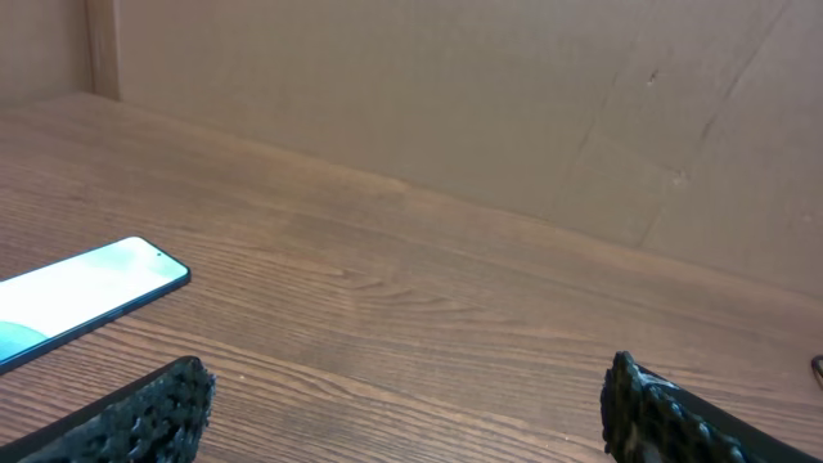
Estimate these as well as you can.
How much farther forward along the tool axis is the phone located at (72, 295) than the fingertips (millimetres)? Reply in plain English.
In the pointing direction, the distance still to close between the jaws and the phone located at (72, 295) is 171mm.
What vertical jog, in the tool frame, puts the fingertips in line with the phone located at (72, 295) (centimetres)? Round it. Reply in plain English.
In the gripper's frame, the vertical correction needed to align with the phone located at (72, 295) is 10cm down.
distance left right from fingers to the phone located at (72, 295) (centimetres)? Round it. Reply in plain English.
The arm's lateral step to align the jaws with the phone located at (72, 295) is 24cm left.
